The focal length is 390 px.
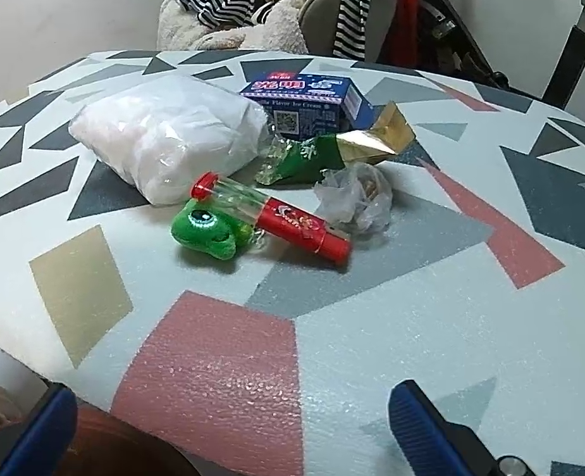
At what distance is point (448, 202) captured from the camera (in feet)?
0.801

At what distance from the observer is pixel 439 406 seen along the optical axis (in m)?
0.134

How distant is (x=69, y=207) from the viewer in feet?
0.784

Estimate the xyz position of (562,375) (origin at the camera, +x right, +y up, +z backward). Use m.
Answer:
(0.129, -0.058, -0.142)

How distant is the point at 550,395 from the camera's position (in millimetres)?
134

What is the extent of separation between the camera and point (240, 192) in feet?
0.650

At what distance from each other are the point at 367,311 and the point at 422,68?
109.7 cm

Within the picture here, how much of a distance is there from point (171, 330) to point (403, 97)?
375 millimetres

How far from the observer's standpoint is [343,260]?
0.190 meters

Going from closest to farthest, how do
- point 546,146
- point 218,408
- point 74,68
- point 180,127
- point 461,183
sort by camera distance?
point 218,408 < point 180,127 < point 461,183 < point 546,146 < point 74,68

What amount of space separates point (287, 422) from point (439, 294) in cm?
9.8

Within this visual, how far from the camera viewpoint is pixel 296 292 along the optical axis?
18.1 centimetres

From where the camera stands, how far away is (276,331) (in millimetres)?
163

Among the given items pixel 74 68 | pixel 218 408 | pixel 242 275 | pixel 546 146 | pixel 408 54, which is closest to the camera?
pixel 218 408

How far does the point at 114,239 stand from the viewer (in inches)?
8.30

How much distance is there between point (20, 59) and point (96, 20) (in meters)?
0.265

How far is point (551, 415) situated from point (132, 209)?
0.258 m

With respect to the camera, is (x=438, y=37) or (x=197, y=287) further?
(x=438, y=37)

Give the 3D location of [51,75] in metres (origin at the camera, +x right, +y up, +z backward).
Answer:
(-0.433, 0.321, -0.581)

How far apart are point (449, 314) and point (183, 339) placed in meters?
0.123

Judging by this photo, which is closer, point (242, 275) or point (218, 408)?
point (218, 408)

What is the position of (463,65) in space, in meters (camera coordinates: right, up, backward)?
(0.419, 0.414, -0.803)

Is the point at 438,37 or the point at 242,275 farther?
the point at 438,37
